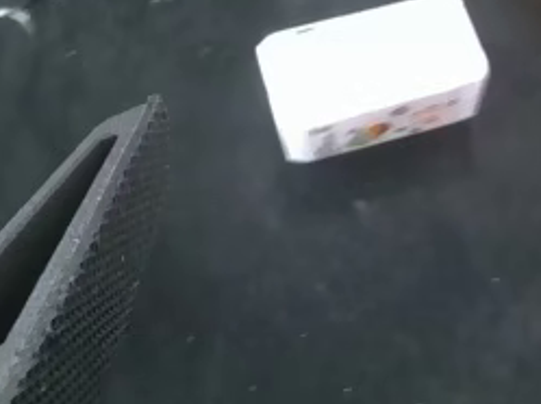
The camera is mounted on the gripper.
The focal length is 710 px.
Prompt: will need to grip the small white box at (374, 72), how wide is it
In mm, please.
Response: approximately 53 mm

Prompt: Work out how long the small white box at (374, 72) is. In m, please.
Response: approximately 0.084 m

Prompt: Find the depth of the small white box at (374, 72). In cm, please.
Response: approximately 26.9 cm

